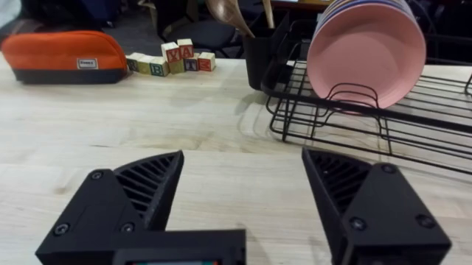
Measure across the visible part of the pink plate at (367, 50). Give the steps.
Physical size ≈ 17.3 cm
Opposite edges: (311, 43), (424, 63)
Size in the image = sqrt((424 - 311)^2 + (63 - 43)^2) = 115 px
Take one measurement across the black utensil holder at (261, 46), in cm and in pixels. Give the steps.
Physical size ≈ 5.9 cm
Opposite edges: (243, 36), (276, 52)
Size in the image = sqrt((276 - 243)^2 + (52 - 36)^2) = 37 px
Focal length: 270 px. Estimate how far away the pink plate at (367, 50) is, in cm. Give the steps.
Distance from the camera = focal length * physical size / size in the image = 270 * 17.3 / 115 = 40.6 cm
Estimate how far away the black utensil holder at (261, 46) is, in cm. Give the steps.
Distance from the camera = focal length * physical size / size in the image = 270 * 5.9 / 37 = 43.1 cm
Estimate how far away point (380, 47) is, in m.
0.436
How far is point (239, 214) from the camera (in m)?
0.324
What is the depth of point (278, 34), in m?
0.443
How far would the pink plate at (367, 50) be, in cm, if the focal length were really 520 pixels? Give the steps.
Distance from the camera = focal length * physical size / size in the image = 520 * 17.3 / 115 = 78.2 cm
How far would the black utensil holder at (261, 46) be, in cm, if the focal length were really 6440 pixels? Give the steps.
Distance from the camera = focal length * physical size / size in the image = 6440 * 5.9 / 37 = 1026.9 cm
